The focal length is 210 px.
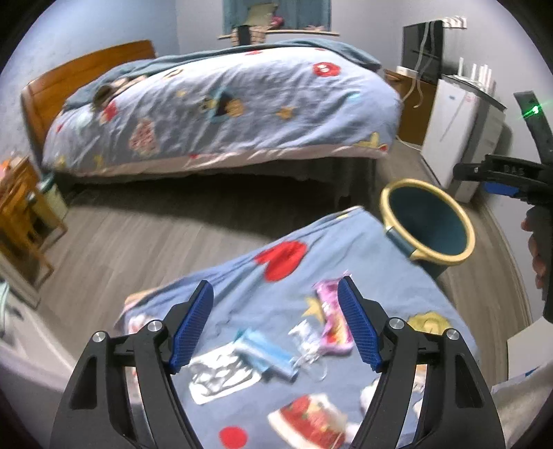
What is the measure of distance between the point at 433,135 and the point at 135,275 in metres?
1.540

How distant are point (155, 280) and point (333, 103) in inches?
28.33

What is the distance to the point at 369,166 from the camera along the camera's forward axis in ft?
1.888

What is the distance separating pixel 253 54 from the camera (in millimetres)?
534

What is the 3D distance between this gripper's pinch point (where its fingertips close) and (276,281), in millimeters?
206

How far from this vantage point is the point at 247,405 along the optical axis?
0.662 ft

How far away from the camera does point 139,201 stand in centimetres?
85.4

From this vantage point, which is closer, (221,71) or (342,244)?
(342,244)

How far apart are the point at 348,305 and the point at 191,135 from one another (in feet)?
2.197

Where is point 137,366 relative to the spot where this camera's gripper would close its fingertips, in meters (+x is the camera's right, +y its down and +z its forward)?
(-0.046, 0.011, -0.083)

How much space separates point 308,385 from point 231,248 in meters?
0.504

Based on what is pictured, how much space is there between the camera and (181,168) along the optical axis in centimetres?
65.5

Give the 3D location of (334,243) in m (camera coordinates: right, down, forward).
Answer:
(0.103, 0.027, 0.372)

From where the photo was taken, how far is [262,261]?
0.341m

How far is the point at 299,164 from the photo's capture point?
0.603 m

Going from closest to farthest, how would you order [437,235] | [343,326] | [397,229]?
[343,326] < [397,229] < [437,235]

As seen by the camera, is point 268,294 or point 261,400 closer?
point 261,400

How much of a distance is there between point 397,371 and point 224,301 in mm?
288

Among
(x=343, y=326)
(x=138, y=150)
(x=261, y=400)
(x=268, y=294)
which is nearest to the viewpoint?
(x=261, y=400)

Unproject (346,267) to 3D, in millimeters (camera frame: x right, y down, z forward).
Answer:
(119, 66, 345)

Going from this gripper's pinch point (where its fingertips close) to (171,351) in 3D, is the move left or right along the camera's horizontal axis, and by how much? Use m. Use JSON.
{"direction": "left", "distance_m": 0.038}

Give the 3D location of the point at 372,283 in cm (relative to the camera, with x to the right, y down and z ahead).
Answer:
(15.9, 9.2, 32.0)

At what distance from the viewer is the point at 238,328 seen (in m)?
0.281

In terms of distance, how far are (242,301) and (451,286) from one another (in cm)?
69.2

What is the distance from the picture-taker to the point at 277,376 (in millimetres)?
233

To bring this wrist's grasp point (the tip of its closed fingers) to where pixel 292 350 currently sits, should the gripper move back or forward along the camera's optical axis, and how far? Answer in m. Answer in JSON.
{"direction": "forward", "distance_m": 0.130}

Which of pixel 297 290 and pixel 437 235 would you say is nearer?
pixel 297 290
